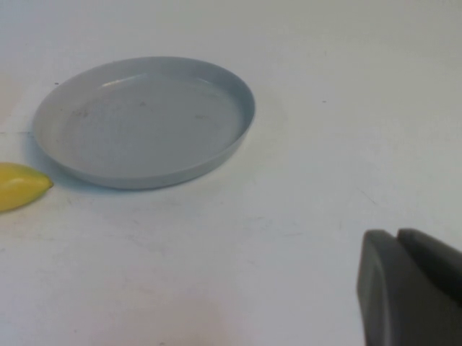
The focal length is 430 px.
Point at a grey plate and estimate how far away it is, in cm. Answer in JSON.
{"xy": [144, 123], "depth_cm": 37.9}
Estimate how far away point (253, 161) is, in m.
0.344
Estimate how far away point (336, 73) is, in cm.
44.6
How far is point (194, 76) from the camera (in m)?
0.427
